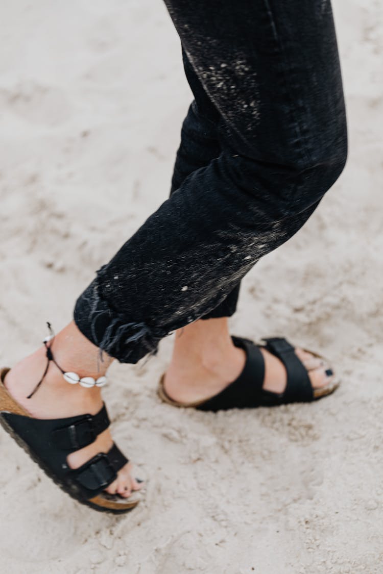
Before the grasp: does the sandal strap at <243, 382> fit within a 8.2 cm grip aperture?
Answer: Yes.
Hey, how wide's the cork sole sandal at <255, 379> (centimetres)?
Answer: Approx. 9.2 cm.
Held next to each other, which is bigger, the cork sole sandal at <255, 379> or the shell anklet at <66, 373>?
Answer: The cork sole sandal.
I'd like the distance from the camera to the cork sole sandal at <255, 379>. [centimetres]
Answer: Approx. 109.4 cm.
